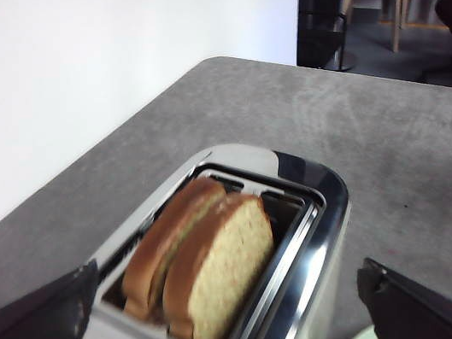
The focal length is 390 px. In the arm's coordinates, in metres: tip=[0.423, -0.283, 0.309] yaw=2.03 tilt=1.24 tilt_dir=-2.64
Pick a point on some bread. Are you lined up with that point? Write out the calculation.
Bread: at (222, 275)
Spot straight below the gripper: below the picture
Offset right in the picture ≈ -0.017 m
Offset up in the picture ≈ 0.073 m
Picture right, in the arm's axes = (cos(yaw), sin(yaw)) = (cos(2.03), sin(2.03)) = (-0.443, 0.896)
Picture up, in the arm's axes = (-sin(yaw), cos(yaw)) = (-0.896, -0.443)
Move = offset right × picture right + offset up × picture up = -0.017 × (-0.443, 0.896) + 0.073 × (-0.896, -0.443) = (-0.058, -0.048) m
Goal = tip + move = (0.423, -0.283) + (-0.058, -0.048) = (0.365, -0.331) m
Distance to move = √((-0.058)² + (-0.048)²) = 0.075 m
Lined up (within 0.02 m)? 0.075 ≥ 0.02, so no
